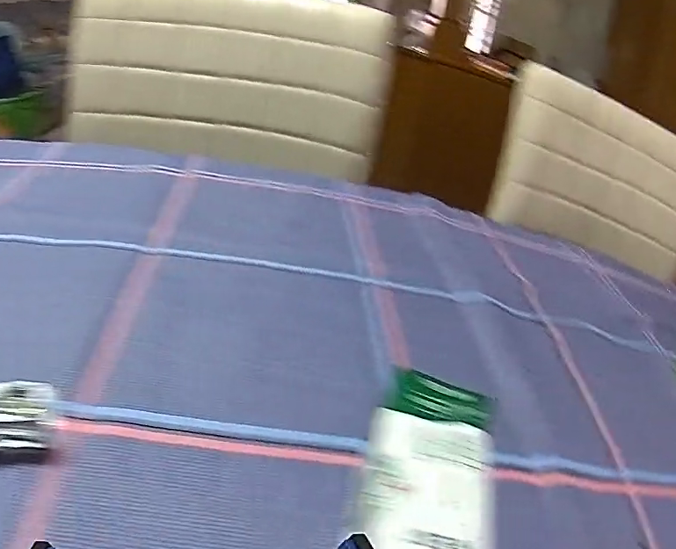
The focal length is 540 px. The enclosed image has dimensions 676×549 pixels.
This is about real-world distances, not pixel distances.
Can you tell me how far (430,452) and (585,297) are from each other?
1.220ft

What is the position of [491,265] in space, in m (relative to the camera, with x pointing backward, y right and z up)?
(-0.486, 0.142, 0.013)

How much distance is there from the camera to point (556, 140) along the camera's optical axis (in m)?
0.741

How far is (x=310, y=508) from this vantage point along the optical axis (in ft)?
0.672

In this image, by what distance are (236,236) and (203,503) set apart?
0.794 ft

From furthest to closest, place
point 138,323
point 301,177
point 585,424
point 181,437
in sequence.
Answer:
point 301,177 → point 585,424 → point 138,323 → point 181,437

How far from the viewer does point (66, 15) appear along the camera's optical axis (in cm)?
434.2

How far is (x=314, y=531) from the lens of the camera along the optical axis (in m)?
0.195

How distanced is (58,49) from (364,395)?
464.9cm

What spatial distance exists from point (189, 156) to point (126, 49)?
0.207 meters

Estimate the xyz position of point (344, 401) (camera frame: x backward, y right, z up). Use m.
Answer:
(-0.270, 0.004, -0.064)

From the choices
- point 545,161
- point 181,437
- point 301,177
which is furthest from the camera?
point 545,161

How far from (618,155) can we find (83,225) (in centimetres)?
76.2

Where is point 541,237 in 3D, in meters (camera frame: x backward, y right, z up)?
(-0.618, 0.245, 0.054)

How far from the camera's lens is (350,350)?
1.019ft

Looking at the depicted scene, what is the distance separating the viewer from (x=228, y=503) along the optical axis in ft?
0.641

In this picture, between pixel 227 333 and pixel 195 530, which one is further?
pixel 227 333

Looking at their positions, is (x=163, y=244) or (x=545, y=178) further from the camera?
(x=545, y=178)

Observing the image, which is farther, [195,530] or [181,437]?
[181,437]

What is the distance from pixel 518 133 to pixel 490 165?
4.313 feet

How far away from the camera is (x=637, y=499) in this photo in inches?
10.57

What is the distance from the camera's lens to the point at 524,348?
0.373 m

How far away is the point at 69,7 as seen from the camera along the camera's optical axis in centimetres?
449.1
